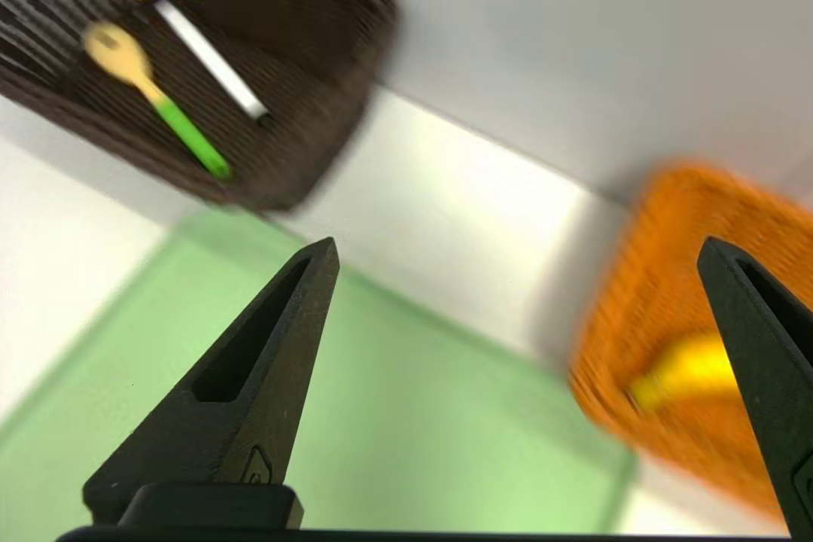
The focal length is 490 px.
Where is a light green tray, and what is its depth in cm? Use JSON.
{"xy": [449, 443], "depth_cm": 34.0}
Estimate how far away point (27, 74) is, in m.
0.382
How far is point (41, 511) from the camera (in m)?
0.305
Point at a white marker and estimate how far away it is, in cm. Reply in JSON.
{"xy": [194, 40], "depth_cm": 42.7}
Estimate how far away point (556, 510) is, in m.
0.328
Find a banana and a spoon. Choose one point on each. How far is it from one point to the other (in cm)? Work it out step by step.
Banana: pixel (689, 373), depth ≈ 33.5 cm
Spoon: pixel (114, 50), depth ≈ 41.1 cm
Offset in the image plane ≈ 52.3 cm
Depth offset = 41.1 - 33.5 = 7.6 cm
Total distance = sqrt(offset in the image plane^2 + depth offset^2) = sqrt(52.3^2 + 7.6^2) = 52.8 cm
